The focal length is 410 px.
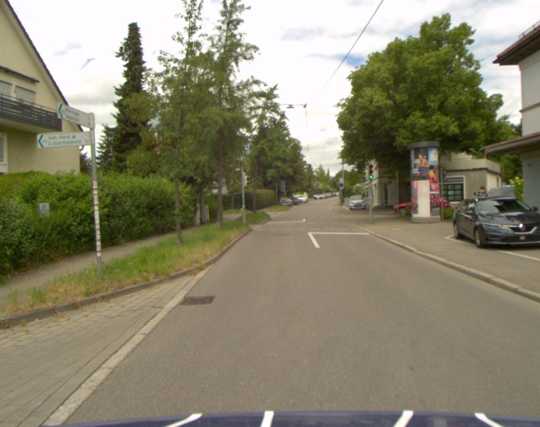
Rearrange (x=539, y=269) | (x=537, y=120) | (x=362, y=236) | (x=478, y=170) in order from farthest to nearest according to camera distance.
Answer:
(x=478, y=170), (x=362, y=236), (x=537, y=120), (x=539, y=269)

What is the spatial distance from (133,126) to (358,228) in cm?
2028

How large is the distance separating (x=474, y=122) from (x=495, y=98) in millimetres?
2097

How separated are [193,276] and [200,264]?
34.0 inches

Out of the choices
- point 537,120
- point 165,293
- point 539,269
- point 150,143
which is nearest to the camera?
point 165,293

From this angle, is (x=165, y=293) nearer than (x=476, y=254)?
Yes

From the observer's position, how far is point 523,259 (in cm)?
1037

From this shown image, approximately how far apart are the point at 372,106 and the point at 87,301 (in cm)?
1875

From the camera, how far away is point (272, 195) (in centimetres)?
6655

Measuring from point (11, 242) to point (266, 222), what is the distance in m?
20.1

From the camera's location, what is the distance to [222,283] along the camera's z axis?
28.0 feet

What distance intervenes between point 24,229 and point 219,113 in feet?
25.7

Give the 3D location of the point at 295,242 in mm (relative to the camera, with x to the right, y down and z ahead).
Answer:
(972, 1093, 15391)

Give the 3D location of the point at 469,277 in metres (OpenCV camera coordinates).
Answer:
(4.17, 1.33, 8.59)

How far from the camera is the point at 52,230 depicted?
1119cm

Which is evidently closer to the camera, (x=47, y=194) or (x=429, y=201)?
(x=47, y=194)

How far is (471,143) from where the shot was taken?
877 inches

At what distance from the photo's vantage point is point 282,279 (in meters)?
8.78

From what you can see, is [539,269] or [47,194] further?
[47,194]

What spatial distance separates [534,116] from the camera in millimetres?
14118

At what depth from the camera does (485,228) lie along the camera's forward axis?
11.4 meters

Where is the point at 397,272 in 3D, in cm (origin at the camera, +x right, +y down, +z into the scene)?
(296, 135, 954)

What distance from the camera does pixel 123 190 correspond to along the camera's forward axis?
50.3ft
